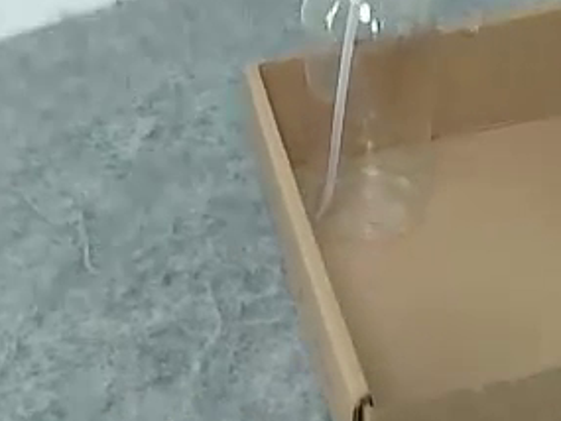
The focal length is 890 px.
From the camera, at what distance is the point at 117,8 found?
0.53 m

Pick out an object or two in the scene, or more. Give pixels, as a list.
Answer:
- cardboard box (308, 272)
- capped bottle (367, 56)

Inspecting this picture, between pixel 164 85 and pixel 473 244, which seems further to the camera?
pixel 164 85

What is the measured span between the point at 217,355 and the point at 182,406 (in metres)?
0.03

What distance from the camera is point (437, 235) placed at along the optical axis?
14.81 inches

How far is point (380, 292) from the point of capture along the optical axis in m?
0.36

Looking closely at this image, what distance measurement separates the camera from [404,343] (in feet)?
1.11

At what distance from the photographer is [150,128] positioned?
448 mm

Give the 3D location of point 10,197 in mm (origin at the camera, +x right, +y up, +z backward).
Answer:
(-127, 6, -419)

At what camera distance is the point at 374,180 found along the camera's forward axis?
0.37 meters

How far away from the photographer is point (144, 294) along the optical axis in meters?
0.36

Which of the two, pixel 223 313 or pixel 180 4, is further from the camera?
pixel 180 4

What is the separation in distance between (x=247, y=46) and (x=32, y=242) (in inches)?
6.79

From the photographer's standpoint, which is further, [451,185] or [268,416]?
[451,185]

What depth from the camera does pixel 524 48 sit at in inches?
15.38

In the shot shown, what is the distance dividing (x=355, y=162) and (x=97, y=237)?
0.12 meters

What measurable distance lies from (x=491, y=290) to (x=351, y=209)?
0.223 feet

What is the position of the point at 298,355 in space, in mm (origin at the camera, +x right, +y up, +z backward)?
(7, -55, -335)
